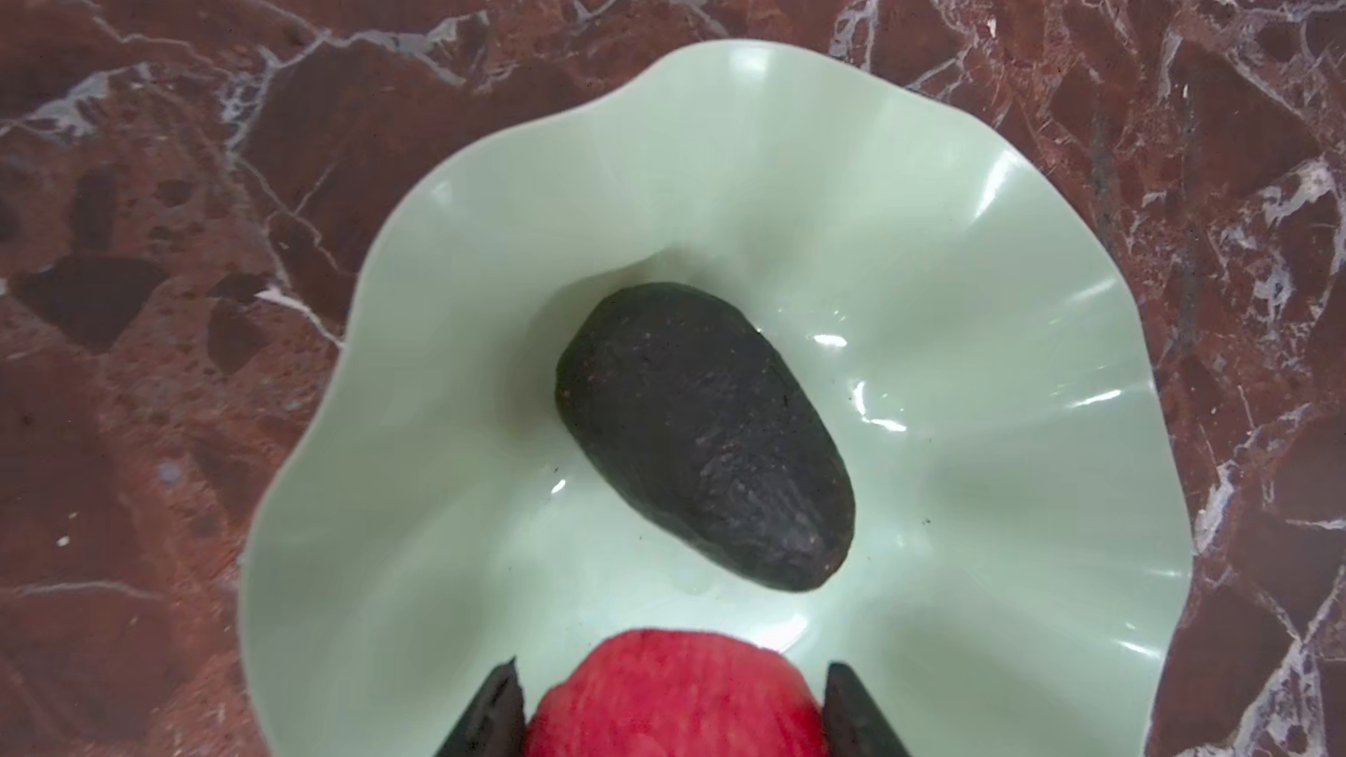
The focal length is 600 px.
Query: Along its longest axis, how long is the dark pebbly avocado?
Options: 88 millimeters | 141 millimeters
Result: 88 millimeters
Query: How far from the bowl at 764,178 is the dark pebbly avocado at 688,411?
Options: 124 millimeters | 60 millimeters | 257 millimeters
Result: 60 millimeters
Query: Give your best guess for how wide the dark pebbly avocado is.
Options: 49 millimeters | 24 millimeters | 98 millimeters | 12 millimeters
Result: 49 millimeters
